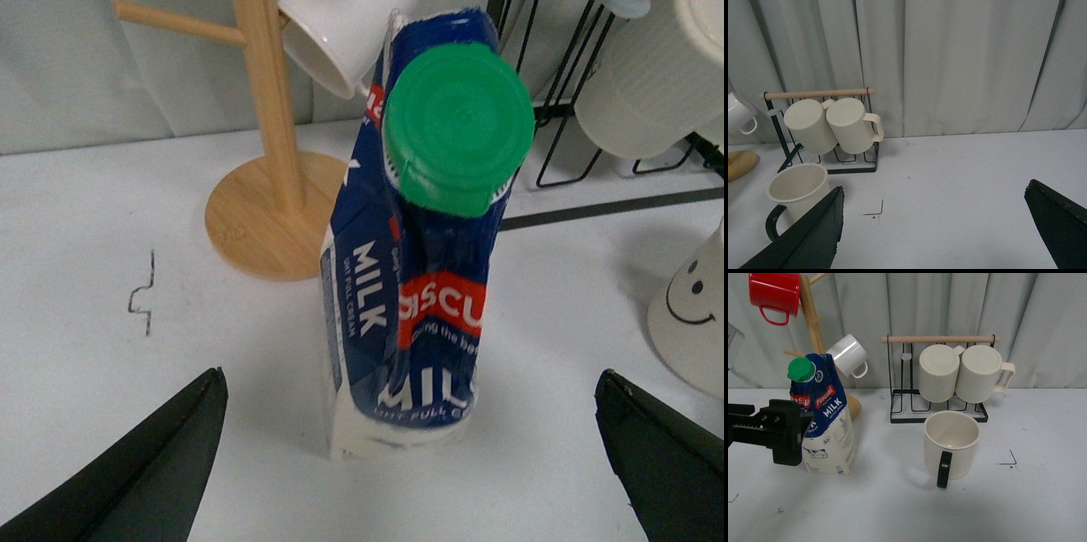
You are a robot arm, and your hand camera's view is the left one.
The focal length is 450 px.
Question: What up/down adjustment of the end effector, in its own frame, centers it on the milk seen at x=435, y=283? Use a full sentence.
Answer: According to the wrist camera, the milk seen at x=435, y=283 sits relative to the claw's center line at 1.3cm up.

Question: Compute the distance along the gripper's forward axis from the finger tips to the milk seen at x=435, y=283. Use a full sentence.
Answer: The axial distance from the jaws to the milk seen at x=435, y=283 is 1.7cm.

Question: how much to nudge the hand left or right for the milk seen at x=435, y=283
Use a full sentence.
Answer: Laterally, the milk seen at x=435, y=283 lies away from the gripper tips by 0.9cm right.

